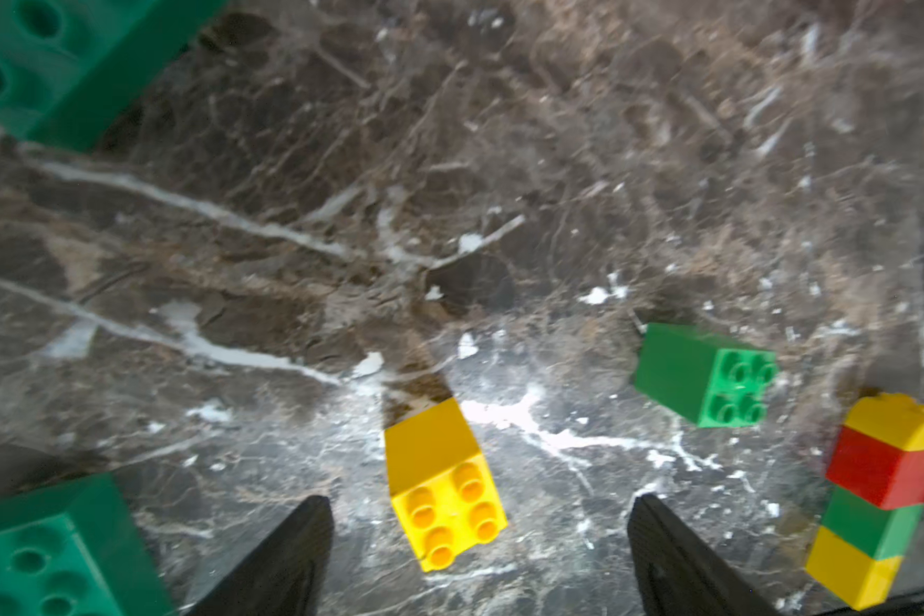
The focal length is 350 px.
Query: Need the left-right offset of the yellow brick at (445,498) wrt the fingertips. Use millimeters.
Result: The lateral shift required before the jaws line up with the yellow brick at (445,498) is 10 mm to the left.
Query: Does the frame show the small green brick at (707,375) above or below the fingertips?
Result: In the frame, the small green brick at (707,375) is above the fingertips.
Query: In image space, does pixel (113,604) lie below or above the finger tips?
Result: In the image, pixel (113,604) is below the finger tips.
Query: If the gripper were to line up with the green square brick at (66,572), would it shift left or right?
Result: Horizontally, the green square brick at (66,572) is offset from the gripper to the left.
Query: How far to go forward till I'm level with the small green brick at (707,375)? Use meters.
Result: The forward offset of the small green brick at (707,375) from the gripper's fingertips along the tool axis is 0.05 m.
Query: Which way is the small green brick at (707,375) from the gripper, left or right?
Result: With the gripper as reference, the small green brick at (707,375) sits to the right.
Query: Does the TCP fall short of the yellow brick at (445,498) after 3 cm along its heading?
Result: no
